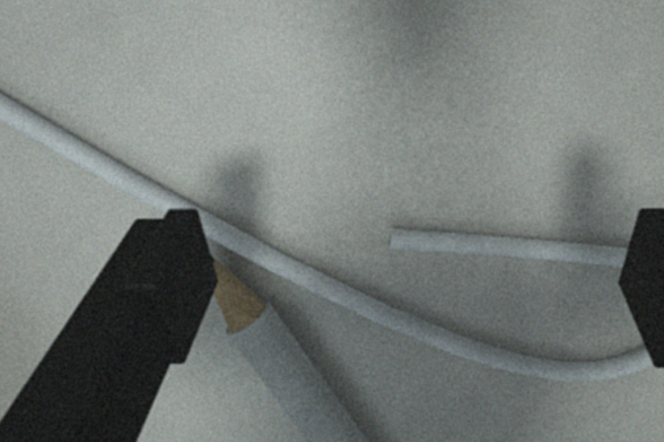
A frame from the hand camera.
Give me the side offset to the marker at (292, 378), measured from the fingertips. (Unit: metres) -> left by 0.036 m
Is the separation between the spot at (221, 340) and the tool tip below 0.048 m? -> no
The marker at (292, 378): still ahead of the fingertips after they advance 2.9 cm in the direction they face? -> no
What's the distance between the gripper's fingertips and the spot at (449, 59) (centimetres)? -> 6.8 cm
